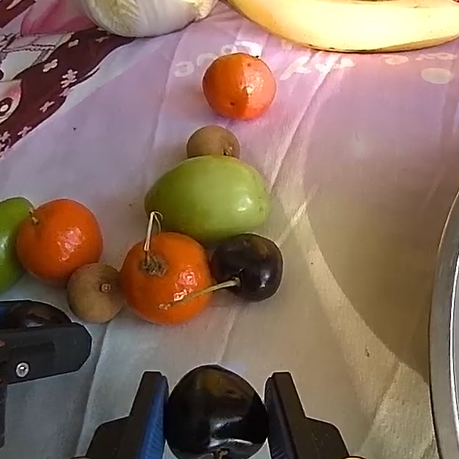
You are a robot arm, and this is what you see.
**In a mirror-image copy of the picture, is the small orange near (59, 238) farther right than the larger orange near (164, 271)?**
yes

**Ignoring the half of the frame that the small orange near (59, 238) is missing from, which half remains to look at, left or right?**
left

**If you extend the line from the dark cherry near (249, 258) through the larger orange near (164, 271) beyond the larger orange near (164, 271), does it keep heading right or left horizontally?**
left

